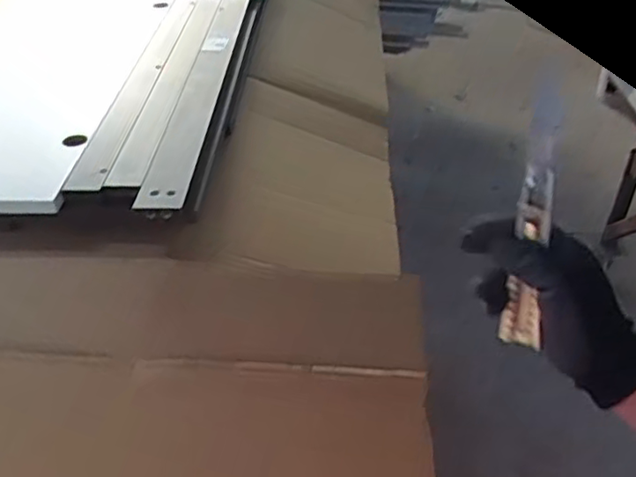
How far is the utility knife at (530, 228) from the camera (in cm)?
50.9
